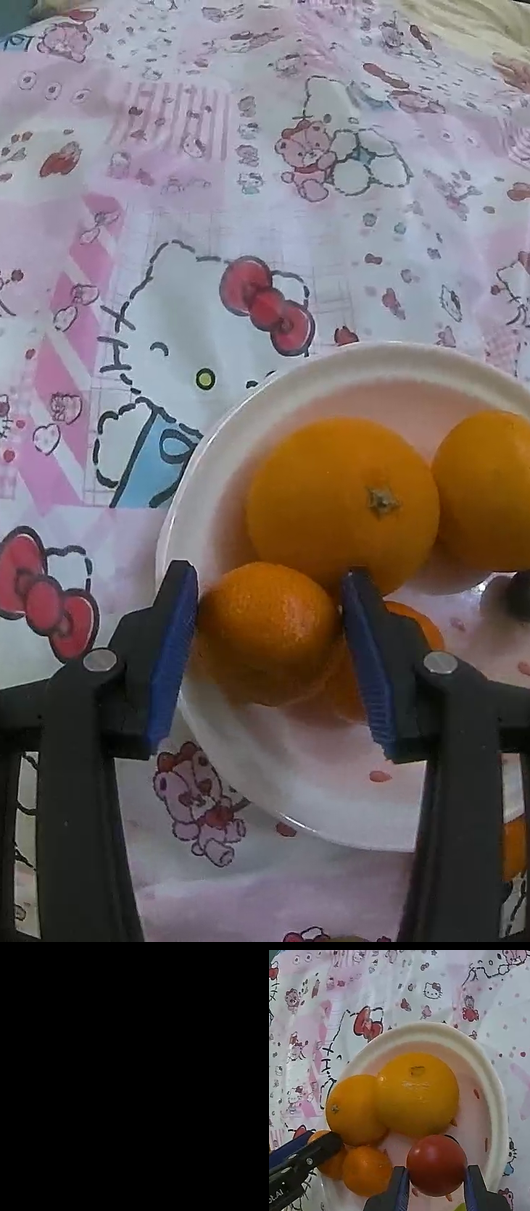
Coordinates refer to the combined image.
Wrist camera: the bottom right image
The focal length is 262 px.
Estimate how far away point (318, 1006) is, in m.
0.338
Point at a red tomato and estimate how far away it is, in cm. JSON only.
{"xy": [438, 1165], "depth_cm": 11.7}
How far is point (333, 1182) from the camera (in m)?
0.237
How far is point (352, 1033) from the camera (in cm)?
29.0
